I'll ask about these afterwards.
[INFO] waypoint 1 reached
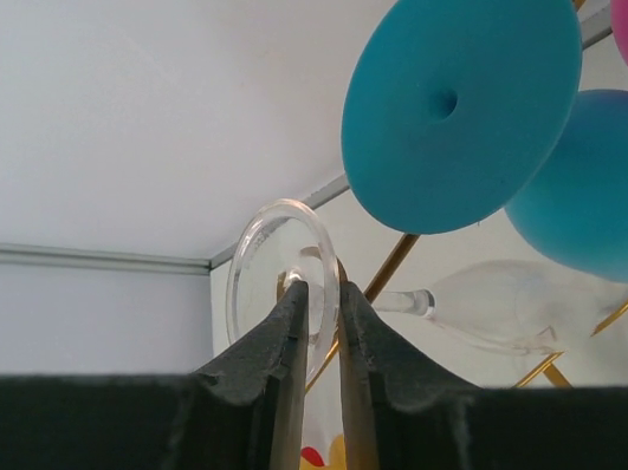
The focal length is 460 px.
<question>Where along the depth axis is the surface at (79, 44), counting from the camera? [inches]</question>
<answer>Approximately 15.7 inches.</answer>
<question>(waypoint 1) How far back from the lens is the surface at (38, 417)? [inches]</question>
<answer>Approximately 1.3 inches.</answer>
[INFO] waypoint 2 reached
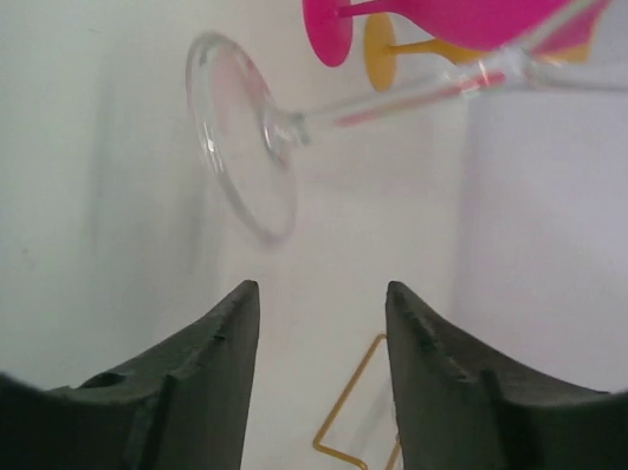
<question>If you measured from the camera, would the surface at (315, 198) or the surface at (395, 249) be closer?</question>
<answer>The surface at (315, 198).</answer>
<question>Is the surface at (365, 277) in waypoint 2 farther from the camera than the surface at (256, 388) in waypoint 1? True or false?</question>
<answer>True.</answer>
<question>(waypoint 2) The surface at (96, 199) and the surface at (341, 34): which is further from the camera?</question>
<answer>The surface at (341, 34).</answer>
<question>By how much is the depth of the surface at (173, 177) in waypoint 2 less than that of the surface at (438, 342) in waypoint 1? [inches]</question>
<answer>11.3 inches.</answer>
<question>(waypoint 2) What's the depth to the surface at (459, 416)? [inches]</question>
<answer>Approximately 2.7 inches.</answer>
